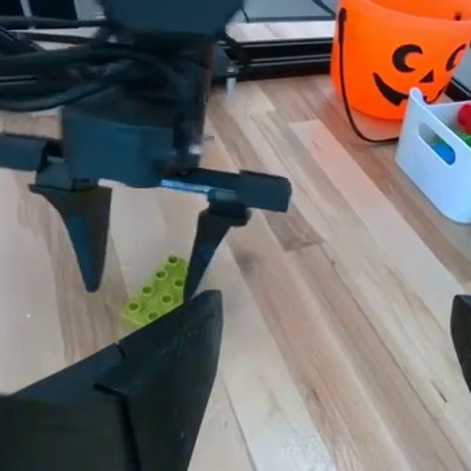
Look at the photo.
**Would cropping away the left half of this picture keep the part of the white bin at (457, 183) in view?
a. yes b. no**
a.

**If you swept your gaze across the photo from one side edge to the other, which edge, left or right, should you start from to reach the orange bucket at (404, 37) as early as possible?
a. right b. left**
a.

